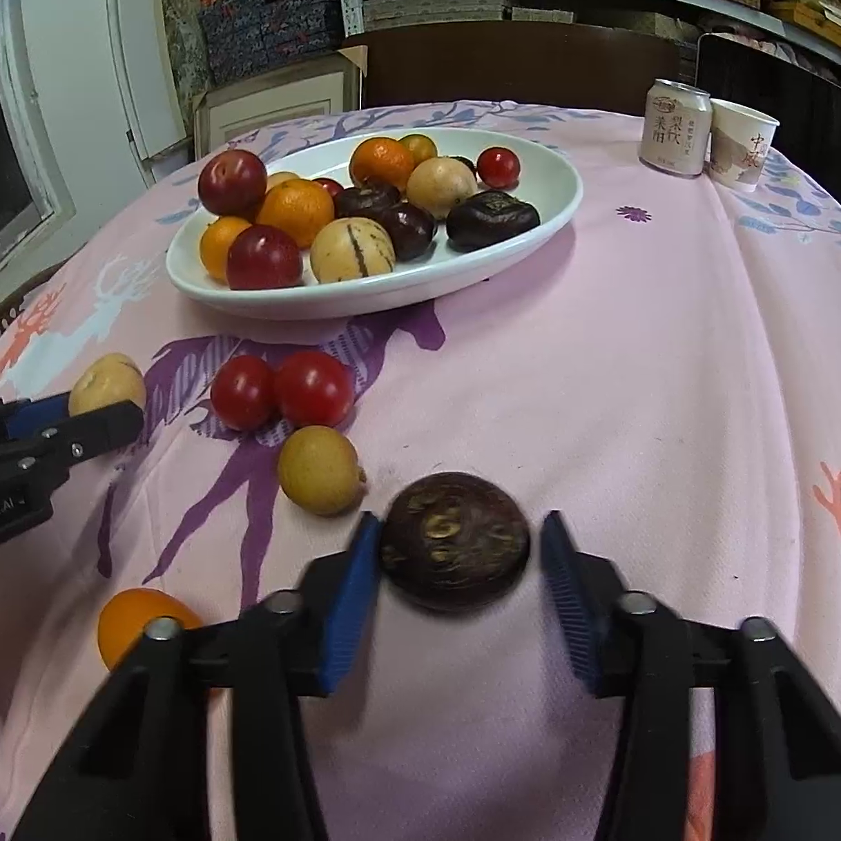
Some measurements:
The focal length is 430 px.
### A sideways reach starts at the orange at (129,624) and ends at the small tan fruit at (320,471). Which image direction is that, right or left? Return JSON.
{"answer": "right"}

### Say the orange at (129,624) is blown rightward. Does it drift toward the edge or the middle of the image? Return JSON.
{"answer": "the middle"}

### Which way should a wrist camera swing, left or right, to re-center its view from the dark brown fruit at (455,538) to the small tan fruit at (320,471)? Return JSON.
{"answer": "left"}

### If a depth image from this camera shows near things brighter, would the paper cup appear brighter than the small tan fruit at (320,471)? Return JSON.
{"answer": "no"}

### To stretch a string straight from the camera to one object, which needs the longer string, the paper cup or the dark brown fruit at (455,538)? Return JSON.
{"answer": "the paper cup"}

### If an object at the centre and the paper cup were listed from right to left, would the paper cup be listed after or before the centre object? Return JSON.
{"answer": "before"}

